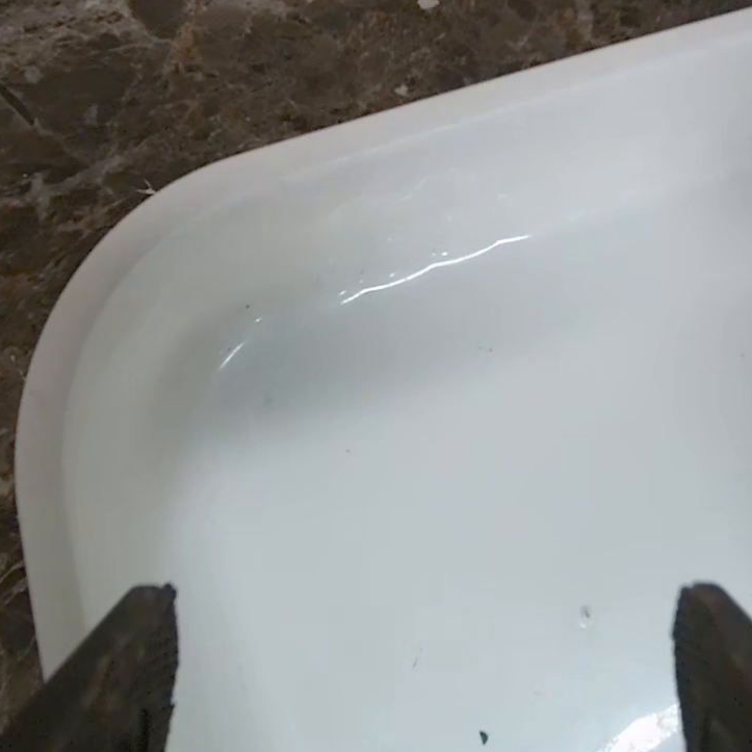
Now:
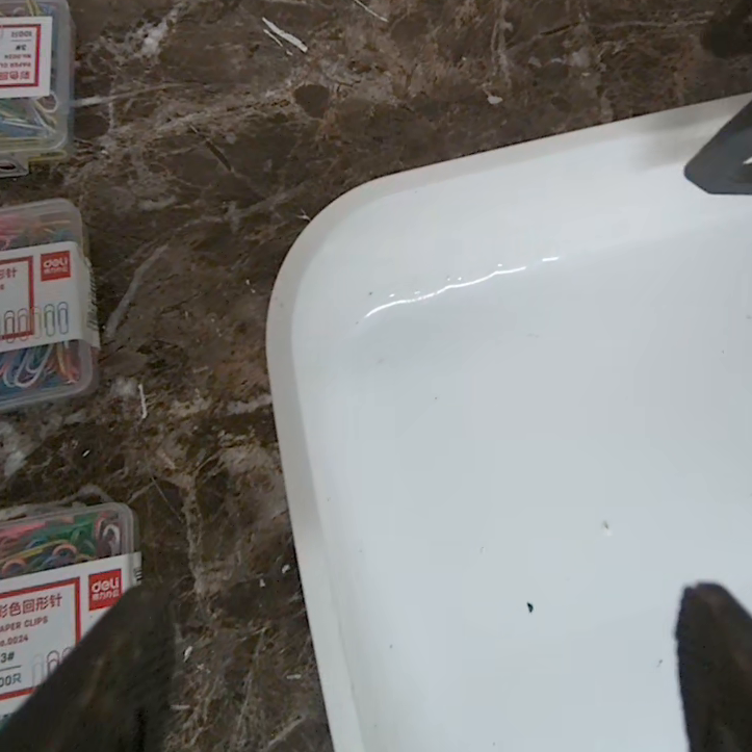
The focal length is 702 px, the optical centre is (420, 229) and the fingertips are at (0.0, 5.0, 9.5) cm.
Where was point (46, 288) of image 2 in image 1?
out of view
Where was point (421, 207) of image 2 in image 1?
[312, 189]
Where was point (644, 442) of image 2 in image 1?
[637, 491]
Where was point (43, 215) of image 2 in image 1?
out of view
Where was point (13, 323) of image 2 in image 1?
out of view
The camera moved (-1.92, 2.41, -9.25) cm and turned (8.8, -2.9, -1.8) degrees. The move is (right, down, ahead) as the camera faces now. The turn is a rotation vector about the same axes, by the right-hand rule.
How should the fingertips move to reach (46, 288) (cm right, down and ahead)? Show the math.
Same point in image 1: out of view, so can't triangulate
Depth: about 25.2 cm
Right of the camera = (x - centre x) * depth / focal length = (46 - 420) * 25.2 / 702 = -13.4 cm
Down from the camera = (y - centre y) * depth / focal length = (288 - 229) * 25.2 / 702 = 2.1 cm
Offset = (right, down, depth) - fingertips = (-13.4, 2.1, 25.2) - (0.0, 5.0, 9.5) = (-13.4, -2.9, 15.7) cm
Between the fingers? no
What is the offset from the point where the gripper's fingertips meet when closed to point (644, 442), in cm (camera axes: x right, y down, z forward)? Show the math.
Same point in image 1: (637, 491)
Lens distortion: small
Corrected for the turn = (637, 491) rotated by (-8.8, 2.9, 1.8) degrees = (684, 637)
Shift in y = 637 - 442 = 195 px
Pixels from centre = 637 - 229 = 408 px
Depth = (focal length * move down - pixels from centre * move ahead) / shift = (702 * 2.41 - 408 * (-9.25)) / 195 = (1691.82 - (-3774)) / 195 = 5465.82 / 195 = 28.0 cm
Right of the camera: about 9.0 cm
Down from the camera: about 7.9 cm
Offset = (right, down, depth) - fingertips = (9.0, 7.9, 28.0) - (0.0, 5.0, 9.5) = (9.0, 2.9, 18.5) cm
Between the fingers? no
